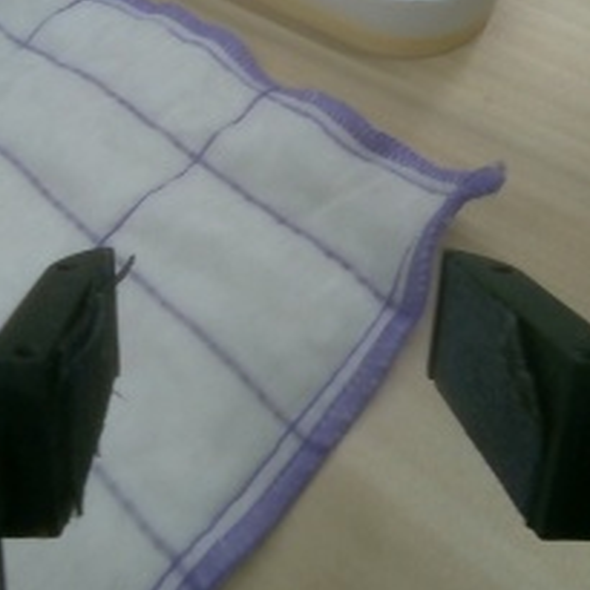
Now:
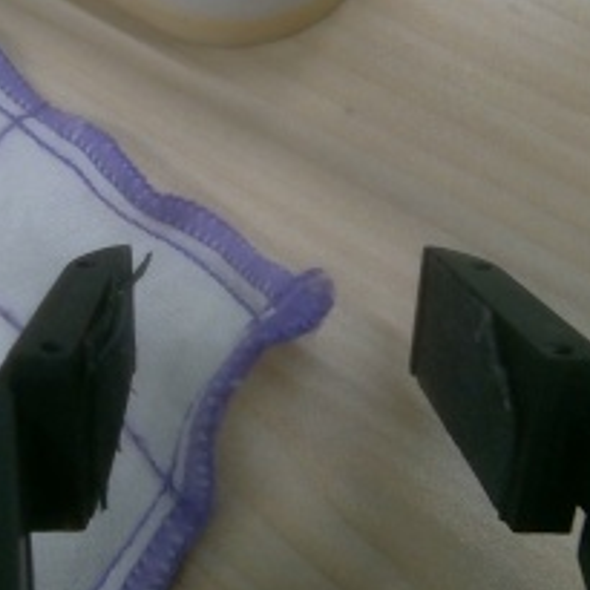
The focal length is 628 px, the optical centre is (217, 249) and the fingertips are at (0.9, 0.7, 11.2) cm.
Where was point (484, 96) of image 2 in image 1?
[581, 92]
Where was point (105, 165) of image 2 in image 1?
[336, 114]
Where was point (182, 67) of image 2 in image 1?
[376, 65]
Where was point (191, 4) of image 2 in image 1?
[385, 24]
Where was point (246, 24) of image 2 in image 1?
[420, 39]
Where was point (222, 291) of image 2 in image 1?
[420, 190]
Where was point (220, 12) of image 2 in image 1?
[406, 30]
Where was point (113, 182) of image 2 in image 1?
[343, 125]
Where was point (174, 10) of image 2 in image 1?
[371, 29]
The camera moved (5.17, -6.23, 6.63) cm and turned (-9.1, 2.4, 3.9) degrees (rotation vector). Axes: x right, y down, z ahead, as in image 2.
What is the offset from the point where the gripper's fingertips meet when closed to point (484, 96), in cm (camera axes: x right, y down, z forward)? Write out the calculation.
Match in image 1: (581, 92)
Lens distortion: small
With the camera's turn undone = (581, 92) rotated by (9.1, -2.4, -3.9) degrees = (551, -39)
Shift in y = -39 - 96 = -135 px
Pixels from centre = -39 - 249 = -288 px
Depth = (focal length * move down - pixels from centre * move ahead) / shift = (628 * (-6.23) - (-288) * 6.63) / (-135) = (-3912.44 - (-1909.44)) / (-135) = -2003 / (-135) = 14.8 cm
Right of the camera = (x - centre x) * depth / focal length = (484 - 217) * 14.8 / 628 = 6.3 cm
Down from the camera = (y - centre y) * depth / focal length = (96 - 249) * 14.8 / 628 = -3.6 cm
From the fingertips = (right, down, depth) - fingertips = (6.3, -3.6, 14.8) - (0.9, 0.7, 11.2) = (5.4, -4.3, 3.6) cm
Between the fingers? no
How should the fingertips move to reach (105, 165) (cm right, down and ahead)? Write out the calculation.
Match in image 1: (336, 114)
Lens distortion: small
With the camera's turn undone = (336, 114) rotated by (9.1, -2.4, -3.9) degrees = (301, -1)
Shift in x = 301 - 105 = 196 px
Pixels from centre = 301 - 217 = 84 px
Depth = (focal length * move right - pixels from centre * move ahead) / shift = (628 * 5.17 - 84 * 6.63) / 196 = (3246.76 - 556.92) / 196 = 2689.84 / 196 = 13.7 cm
Right of the camera = (x - centre x) * depth / focal length = (105 - 217) * 13.7 / 628 = -2.4 cm
Down from the camera = (y - centre y) * depth / focal length = (165 - 249) * 13.7 / 628 = -1.8 cm
From the fingertips = (right, down, depth) - fingertips = (-2.4, -1.8, 13.7) - (0.9, 0.7, 11.2) = (-3.3, -2.5, 2.5) cm
Between the fingers? no
